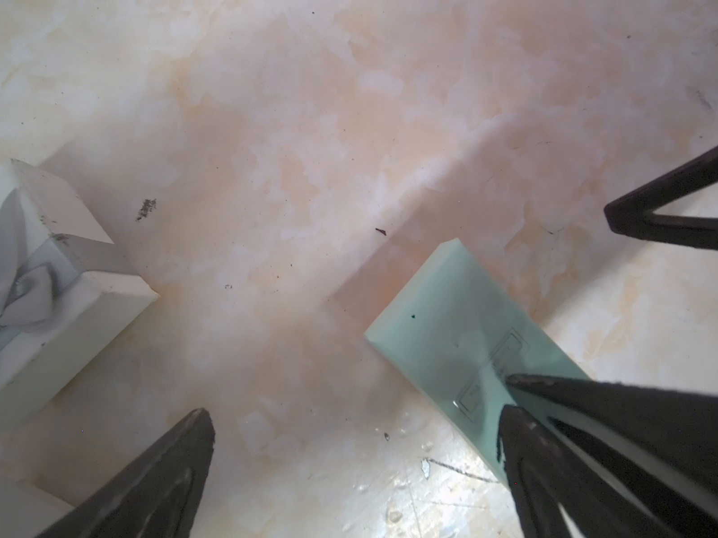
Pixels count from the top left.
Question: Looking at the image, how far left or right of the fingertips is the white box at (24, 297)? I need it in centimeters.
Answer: Left 11.9 centimeters

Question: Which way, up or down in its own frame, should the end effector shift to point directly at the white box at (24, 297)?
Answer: Up

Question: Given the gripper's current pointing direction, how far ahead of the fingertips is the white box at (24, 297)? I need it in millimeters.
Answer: 29 millimeters

